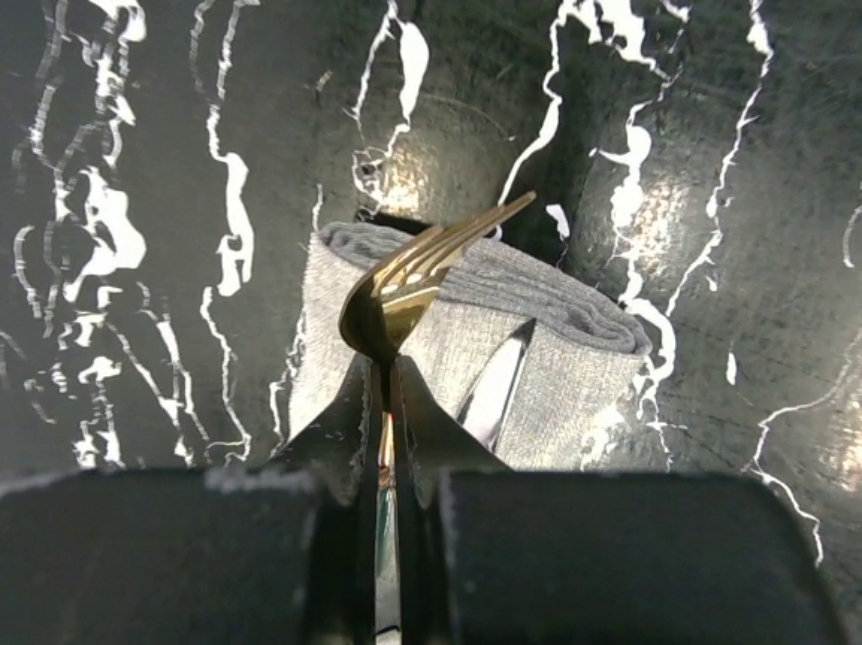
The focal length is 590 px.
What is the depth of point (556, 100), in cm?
16.8
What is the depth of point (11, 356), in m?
0.26
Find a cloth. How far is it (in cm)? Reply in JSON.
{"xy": [589, 347], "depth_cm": 15.7}
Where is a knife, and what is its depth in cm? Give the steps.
Location: (483, 412)
Edge pixels: (480, 373), (516, 386)
Apparent size = sqrt((516 - 480)^2 + (386 - 373)^2) = 38 px
Physical size ≈ 1.1 cm
Distance from the camera = focal length * physical size / apparent size = 590 * 1.1 / 38 = 17.1 cm
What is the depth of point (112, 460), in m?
0.26
